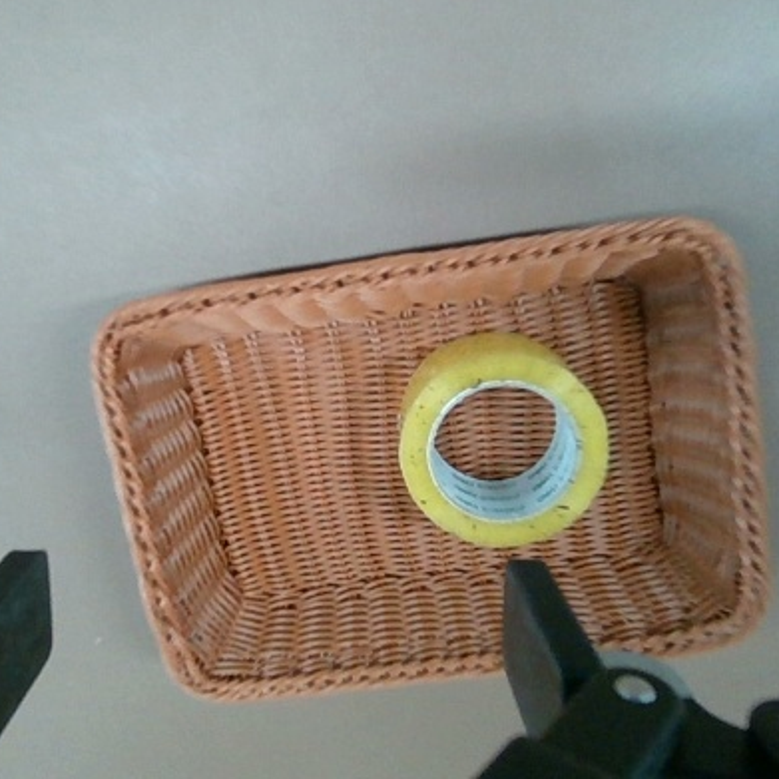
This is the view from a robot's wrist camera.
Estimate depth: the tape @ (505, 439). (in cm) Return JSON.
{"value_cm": 47.7}
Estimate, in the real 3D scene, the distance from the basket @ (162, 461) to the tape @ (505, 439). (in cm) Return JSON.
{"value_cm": 20.8}
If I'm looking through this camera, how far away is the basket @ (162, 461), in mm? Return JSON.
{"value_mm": 453}
